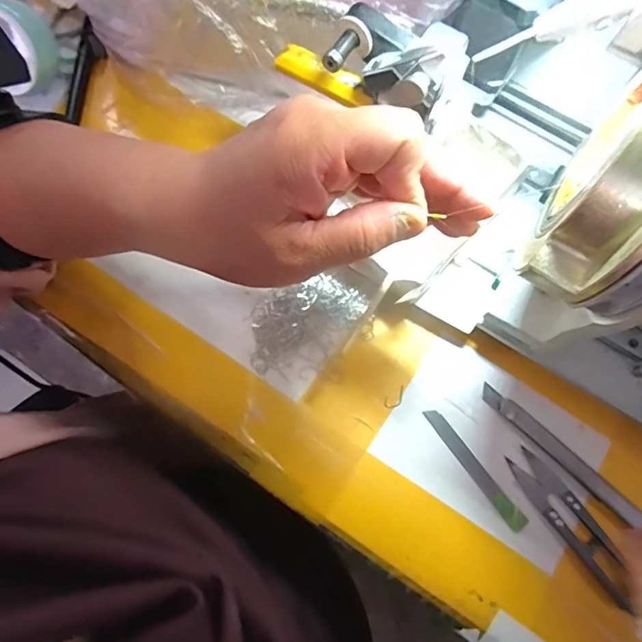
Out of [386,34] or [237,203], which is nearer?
[237,203]

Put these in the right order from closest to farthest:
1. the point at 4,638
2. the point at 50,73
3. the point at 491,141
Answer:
1. the point at 4,638
2. the point at 491,141
3. the point at 50,73

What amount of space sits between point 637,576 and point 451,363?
0.138 meters

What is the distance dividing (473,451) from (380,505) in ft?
0.207

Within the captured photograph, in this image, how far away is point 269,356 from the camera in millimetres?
307

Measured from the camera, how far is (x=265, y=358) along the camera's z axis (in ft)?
1.006

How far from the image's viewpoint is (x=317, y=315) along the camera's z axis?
0.312 m

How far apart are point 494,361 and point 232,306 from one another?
0.555ft

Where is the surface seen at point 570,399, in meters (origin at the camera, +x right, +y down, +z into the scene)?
(0.155, 0.049, 0.308)

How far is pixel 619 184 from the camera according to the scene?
154 millimetres

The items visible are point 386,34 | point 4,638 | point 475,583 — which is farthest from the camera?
point 475,583

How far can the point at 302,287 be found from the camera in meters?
0.316

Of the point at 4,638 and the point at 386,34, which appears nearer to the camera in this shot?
the point at 4,638

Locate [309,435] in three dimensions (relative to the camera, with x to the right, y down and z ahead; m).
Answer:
(-0.007, 0.068, 0.292)

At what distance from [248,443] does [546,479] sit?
0.178m

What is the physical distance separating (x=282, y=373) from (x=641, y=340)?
8.44 inches

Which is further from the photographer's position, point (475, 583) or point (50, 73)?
point (50, 73)

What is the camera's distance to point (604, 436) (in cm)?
30.2

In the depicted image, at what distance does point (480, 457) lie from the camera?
0.291 meters

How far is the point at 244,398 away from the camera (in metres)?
0.302

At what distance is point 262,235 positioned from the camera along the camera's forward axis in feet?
0.572

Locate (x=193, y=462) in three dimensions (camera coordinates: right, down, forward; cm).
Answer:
(-11.1, 12.3, 43.1)

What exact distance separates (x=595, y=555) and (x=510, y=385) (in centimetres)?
10.3
